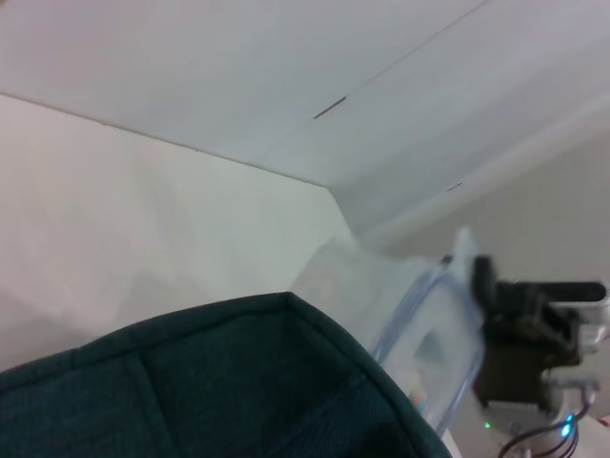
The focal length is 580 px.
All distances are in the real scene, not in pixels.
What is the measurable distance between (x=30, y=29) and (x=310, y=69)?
0.827 ft

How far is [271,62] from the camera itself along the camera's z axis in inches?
19.76

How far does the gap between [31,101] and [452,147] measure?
27.52 inches

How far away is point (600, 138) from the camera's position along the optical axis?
1.35 meters

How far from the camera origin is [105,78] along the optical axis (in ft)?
1.42

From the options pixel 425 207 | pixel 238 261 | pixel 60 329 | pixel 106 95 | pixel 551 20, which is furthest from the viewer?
pixel 425 207

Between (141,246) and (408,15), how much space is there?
1.019 ft

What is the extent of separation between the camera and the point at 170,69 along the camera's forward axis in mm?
452

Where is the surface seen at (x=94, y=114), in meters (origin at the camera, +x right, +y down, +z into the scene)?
(-0.162, -0.094, 0.466)

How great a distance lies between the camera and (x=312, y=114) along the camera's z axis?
0.63m

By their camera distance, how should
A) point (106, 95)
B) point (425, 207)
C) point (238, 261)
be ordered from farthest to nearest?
point (425, 207) > point (238, 261) > point (106, 95)

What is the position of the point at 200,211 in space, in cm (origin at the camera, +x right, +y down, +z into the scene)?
(-9.1, -1.9, 54.1)

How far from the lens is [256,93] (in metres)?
0.54

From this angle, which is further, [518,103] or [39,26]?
[518,103]

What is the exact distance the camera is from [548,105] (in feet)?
3.17

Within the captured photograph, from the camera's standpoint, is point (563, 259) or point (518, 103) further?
point (563, 259)

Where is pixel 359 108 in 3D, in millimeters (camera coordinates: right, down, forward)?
(70, -141, 664)

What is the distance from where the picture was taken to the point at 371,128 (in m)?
0.73

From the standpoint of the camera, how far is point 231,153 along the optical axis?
63.6cm

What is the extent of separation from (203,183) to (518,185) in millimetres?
1057

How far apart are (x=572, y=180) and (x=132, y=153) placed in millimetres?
1181

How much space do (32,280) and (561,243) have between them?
1.31m

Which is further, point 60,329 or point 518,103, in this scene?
point 518,103
